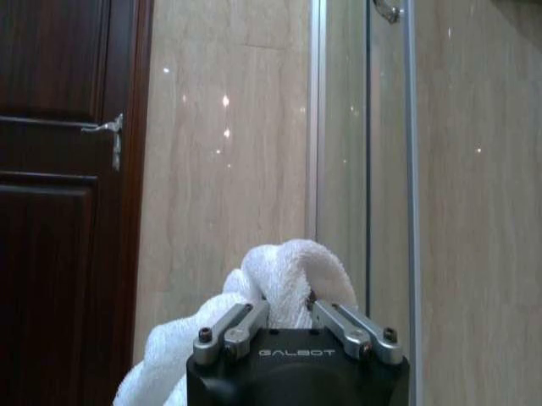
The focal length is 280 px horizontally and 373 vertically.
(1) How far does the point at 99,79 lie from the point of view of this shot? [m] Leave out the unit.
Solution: 0.965
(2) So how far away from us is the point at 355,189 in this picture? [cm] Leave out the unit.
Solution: 88.8
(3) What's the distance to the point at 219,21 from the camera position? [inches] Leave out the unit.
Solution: 36.1
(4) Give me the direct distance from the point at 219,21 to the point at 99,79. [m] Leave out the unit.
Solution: 0.455
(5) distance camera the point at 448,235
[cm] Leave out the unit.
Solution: 91.3
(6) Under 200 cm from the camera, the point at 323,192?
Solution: yes
